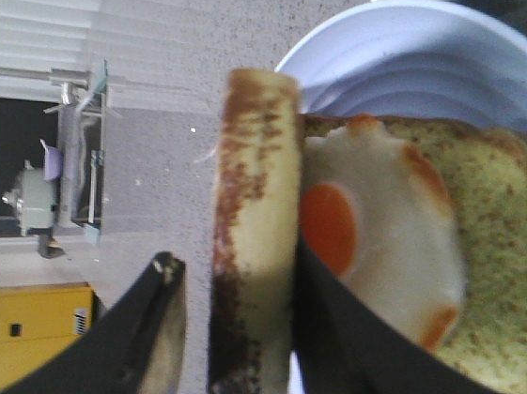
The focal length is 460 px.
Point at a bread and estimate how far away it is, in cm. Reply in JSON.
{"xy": [256, 185], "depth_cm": 10.0}
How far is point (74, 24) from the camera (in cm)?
119.6
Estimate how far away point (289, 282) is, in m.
0.104
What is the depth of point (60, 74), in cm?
115.4
